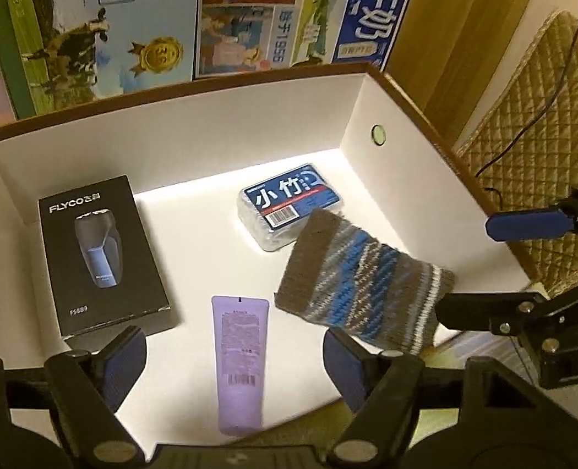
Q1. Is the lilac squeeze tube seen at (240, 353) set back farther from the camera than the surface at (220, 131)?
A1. No.

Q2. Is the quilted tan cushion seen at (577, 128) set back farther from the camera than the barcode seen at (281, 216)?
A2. Yes.

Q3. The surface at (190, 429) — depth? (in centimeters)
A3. 26 cm.

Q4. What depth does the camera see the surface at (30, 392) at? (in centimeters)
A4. 8 cm.

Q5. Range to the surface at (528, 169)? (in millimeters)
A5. 776 mm.

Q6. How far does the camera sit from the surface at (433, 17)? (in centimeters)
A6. 65 cm.

